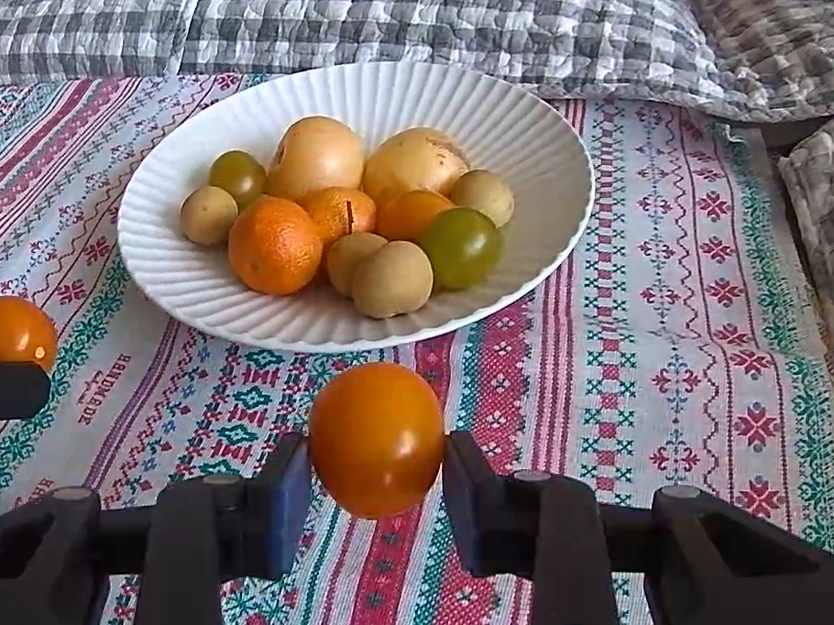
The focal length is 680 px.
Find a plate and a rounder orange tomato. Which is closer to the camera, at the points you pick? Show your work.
Plate: at (180, 228), depth ≈ 29.8 cm
Rounder orange tomato: at (377, 439), depth ≈ 13.1 cm
Compare the depths: 13.1 < 29.8
Closer to the camera: rounder orange tomato
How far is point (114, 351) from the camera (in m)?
0.290
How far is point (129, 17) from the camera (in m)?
0.459
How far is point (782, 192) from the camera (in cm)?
31.9
